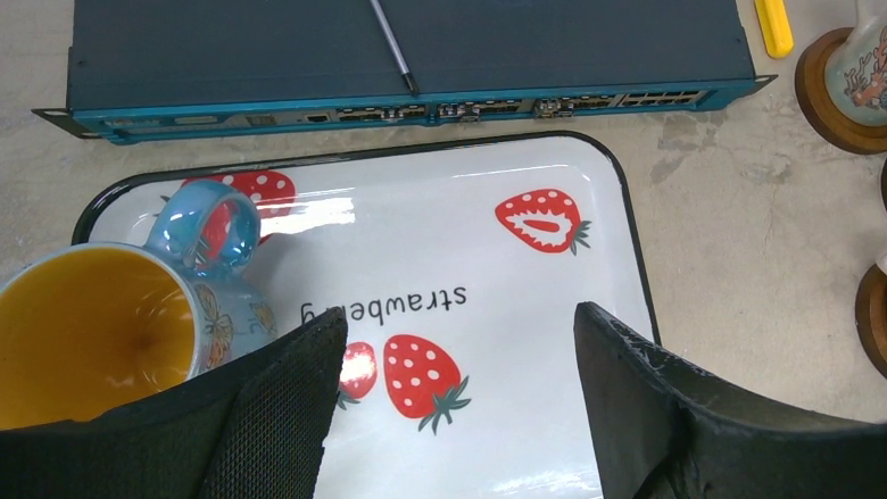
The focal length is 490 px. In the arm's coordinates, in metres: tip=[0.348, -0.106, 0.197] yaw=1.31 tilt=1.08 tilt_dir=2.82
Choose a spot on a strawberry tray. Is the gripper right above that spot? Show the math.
Strawberry tray: pixel (456, 238)
Where the gripper would land: (444, 336)
Error right in the picture ≈ 0.006 m
Error up in the picture ≈ 0.066 m
Picture right, in the arm's axes = (cos(yaw), sin(yaw)) = (cos(1.31), sin(1.31)) = (0.258, 0.966)
Picture up, in the arm's axes = (-sin(yaw), cos(yaw)) = (-0.966, 0.258)
Move = error right × picture right + error up × picture up = 0.006 × (0.258, 0.966) + 0.066 × (-0.966, 0.258) = (-0.062, 0.023) m
New position = tip + move = (0.348, -0.106) + (-0.062, 0.023) = (0.286, -0.083) m
Length of the move = √((-0.062)² + 0.023²) = 0.066 m
Lined up (within 0.02 m)? 0.066 ≥ 0.02, so no
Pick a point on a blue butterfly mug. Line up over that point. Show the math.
Blue butterfly mug: pixel (129, 316)
Where the gripper would land: (444, 336)
Error right in the picture ≈ -0.177 m
Error up in the picture ≈ 0.008 m
Picture right, in the arm's axes = (cos(yaw), sin(yaw)) = (cos(1.31), sin(1.31)) = (0.258, 0.966)
Picture up, in the arm's axes = (-sin(yaw), cos(yaw)) = (-0.966, 0.258)
Move = error right × picture right + error up × picture up = -0.177 × (0.258, 0.966) + 0.008 × (-0.966, 0.258) = (-0.053, -0.169) m
New position = tip + move = (0.348, -0.106) + (-0.053, -0.169) = (0.295, -0.275) m
Length of the move = √((-0.053)² + (-0.169)²) = 0.177 m
Already lined up (within 0.02 m)? 0.177 ≥ 0.02, so no
